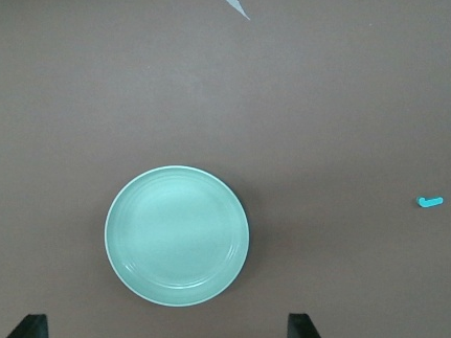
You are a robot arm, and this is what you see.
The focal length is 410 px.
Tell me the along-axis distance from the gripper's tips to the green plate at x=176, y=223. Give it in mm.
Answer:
That'd be 406 mm.
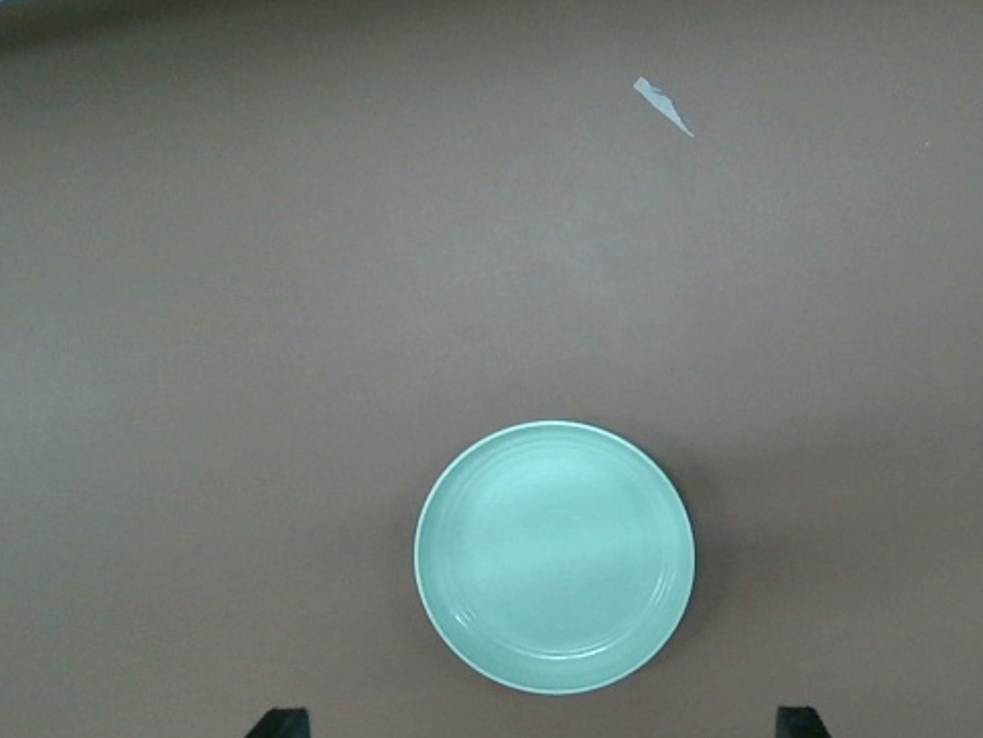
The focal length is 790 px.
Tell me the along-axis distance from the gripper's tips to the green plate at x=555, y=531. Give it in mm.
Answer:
That'd be 407 mm.
